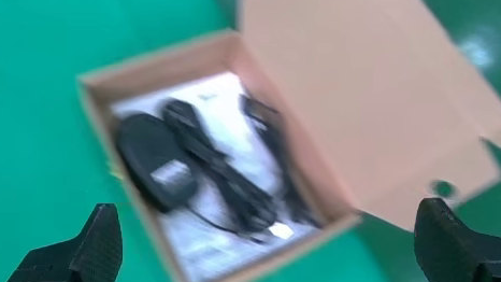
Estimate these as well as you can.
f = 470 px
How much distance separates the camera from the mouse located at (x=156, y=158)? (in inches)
Around 17.6 inches
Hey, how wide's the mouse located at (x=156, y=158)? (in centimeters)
Around 5.5 centimeters
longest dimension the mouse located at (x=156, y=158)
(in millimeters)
Around 103 millimeters
